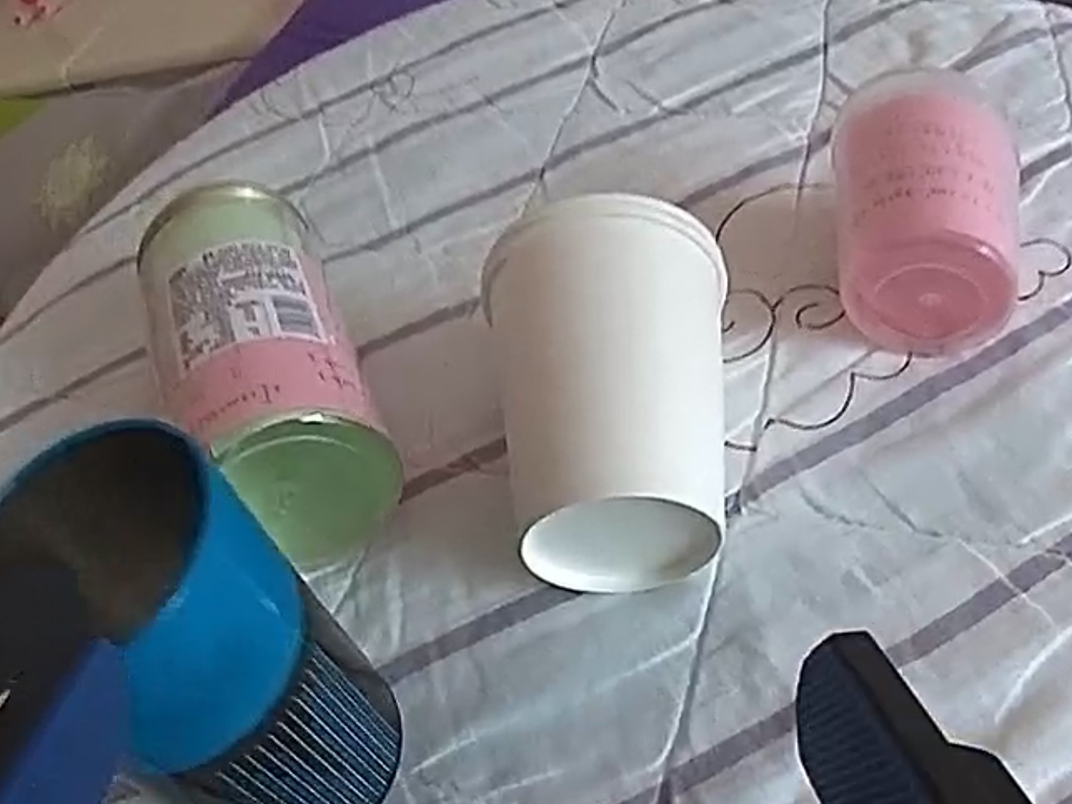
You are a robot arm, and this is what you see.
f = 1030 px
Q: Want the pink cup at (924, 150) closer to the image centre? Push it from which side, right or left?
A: right
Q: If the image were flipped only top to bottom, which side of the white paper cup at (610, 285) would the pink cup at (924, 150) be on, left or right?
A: right
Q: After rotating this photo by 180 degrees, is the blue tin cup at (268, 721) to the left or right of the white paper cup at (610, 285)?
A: right
